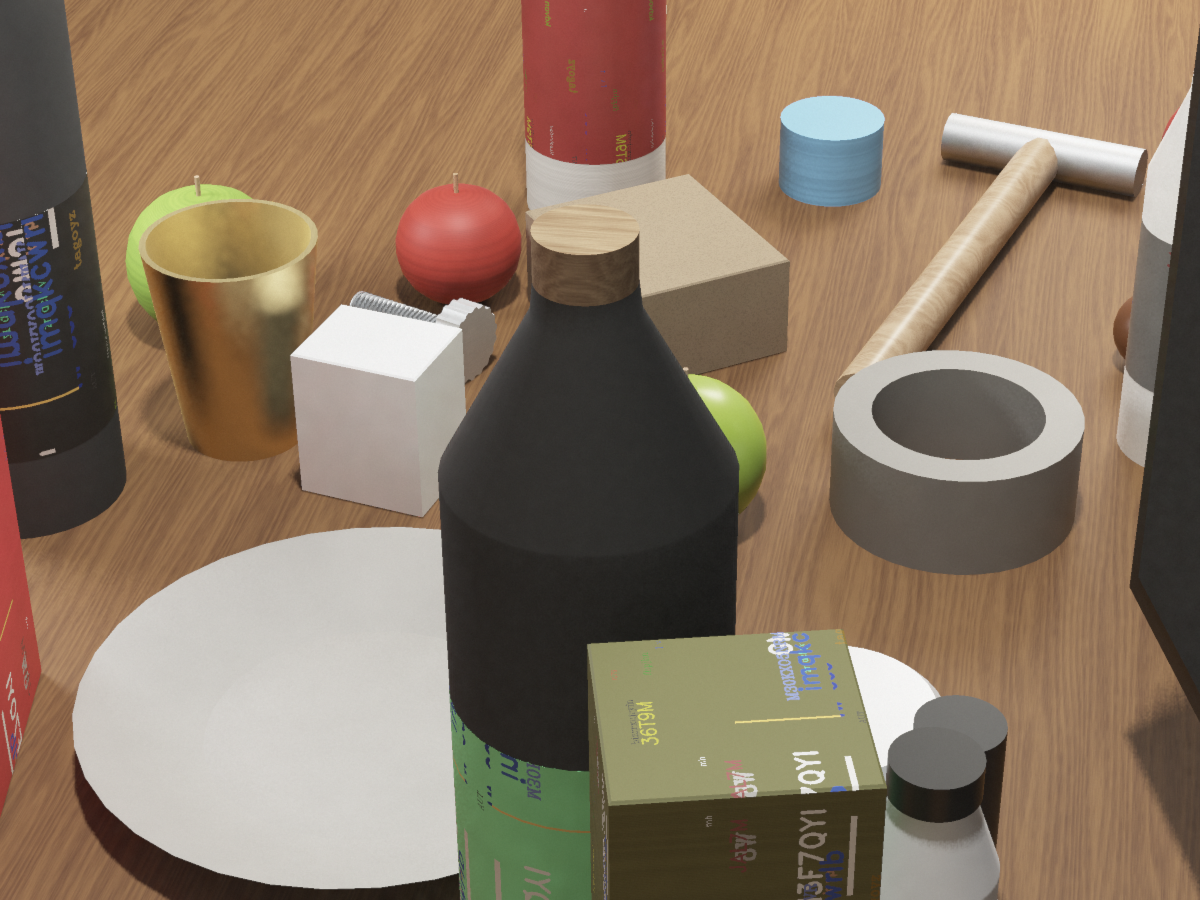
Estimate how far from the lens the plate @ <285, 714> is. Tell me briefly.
101.3cm or so.

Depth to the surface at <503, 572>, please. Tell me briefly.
Around 71.7cm.

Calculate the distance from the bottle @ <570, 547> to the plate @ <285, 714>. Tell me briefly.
I get 33.8cm.

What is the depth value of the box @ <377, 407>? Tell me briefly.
The box @ <377, 407> sits about 111.3cm away.

